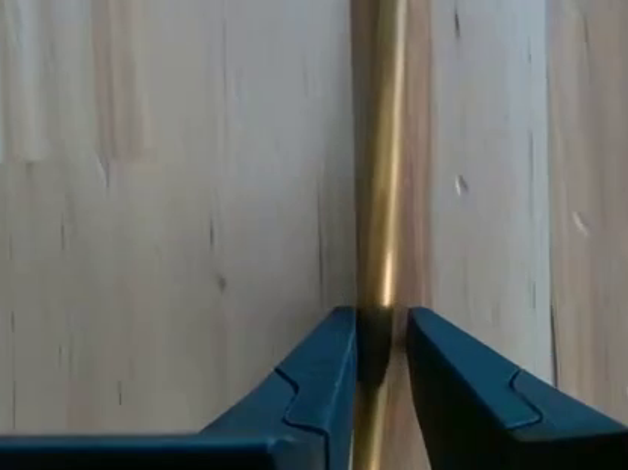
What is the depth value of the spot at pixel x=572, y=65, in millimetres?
98 millimetres, roughly.
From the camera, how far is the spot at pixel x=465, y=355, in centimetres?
7.8 centimetres from the camera.
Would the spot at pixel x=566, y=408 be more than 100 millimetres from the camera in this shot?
No.
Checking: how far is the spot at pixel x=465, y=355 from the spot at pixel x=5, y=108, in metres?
They're about 0.098 metres apart.
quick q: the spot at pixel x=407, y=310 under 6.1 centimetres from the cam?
No.
